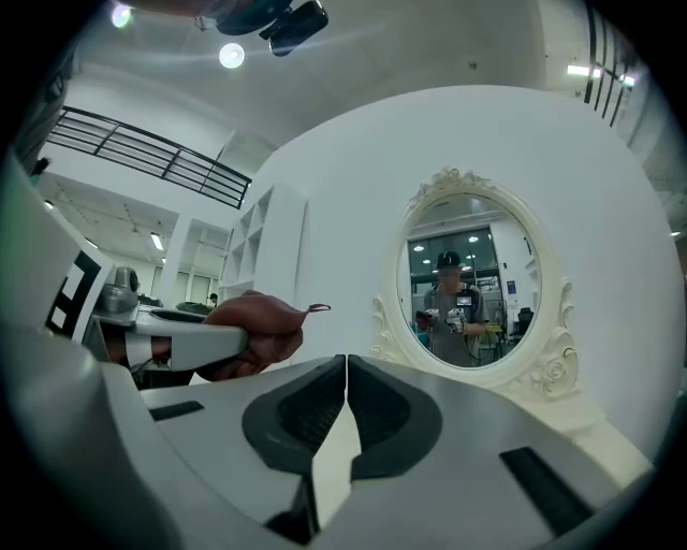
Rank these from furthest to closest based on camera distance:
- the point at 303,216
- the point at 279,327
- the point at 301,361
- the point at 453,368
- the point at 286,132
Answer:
1. the point at 286,132
2. the point at 303,216
3. the point at 301,361
4. the point at 453,368
5. the point at 279,327

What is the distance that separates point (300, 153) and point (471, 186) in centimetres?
183.3

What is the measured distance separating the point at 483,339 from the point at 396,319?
10.89 inches

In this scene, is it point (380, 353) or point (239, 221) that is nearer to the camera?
point (380, 353)

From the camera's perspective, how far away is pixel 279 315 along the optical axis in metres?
0.156

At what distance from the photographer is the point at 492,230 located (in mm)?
413

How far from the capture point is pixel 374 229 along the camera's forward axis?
27.20 inches

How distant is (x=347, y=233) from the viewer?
788 millimetres

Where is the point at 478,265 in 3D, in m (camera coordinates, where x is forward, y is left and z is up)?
(0.431, -0.415, 0.031)

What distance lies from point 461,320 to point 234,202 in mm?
3976

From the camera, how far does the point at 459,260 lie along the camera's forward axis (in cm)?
46.9

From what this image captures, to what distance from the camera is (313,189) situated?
110.2cm

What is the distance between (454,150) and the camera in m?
0.505

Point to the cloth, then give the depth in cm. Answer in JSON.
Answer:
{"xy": [254, 329], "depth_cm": 14.1}

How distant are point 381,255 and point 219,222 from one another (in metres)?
3.052

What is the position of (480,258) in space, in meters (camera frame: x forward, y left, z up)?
(0.430, -0.423, 0.055)

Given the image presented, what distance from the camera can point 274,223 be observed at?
0.888 metres

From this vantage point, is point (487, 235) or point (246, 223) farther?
point (246, 223)
